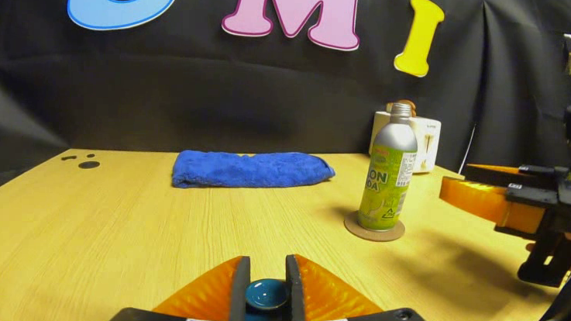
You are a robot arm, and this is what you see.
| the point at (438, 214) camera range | 39.1 cm |
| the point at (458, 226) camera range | 34.1 cm |
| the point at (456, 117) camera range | 81.1 cm |
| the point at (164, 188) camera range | 42.2 cm |
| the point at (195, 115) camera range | 57.5 cm |
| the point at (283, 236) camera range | 32.0 cm |
